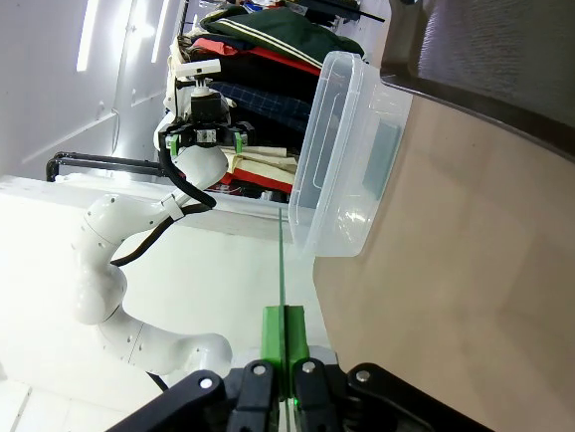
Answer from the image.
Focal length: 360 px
<question>Could you estimate how far pixel <190, 143> is from the camera, in inches?</question>
<answer>Approx. 21.5 in</answer>
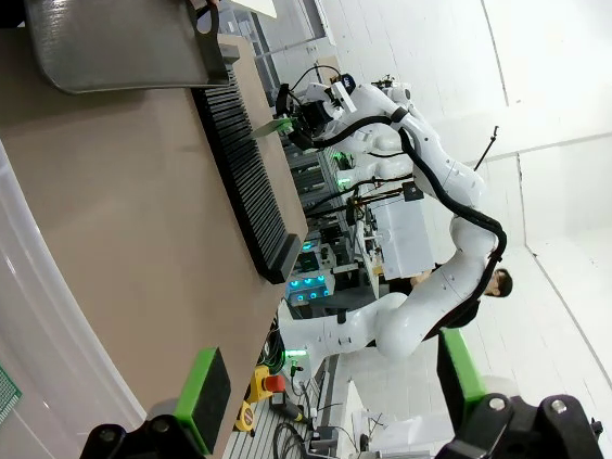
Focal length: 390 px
<question>Could you estimate how far pixel <515, 251> is from the camera, in inches?</question>
<answer>Approx. 183.0 in</answer>
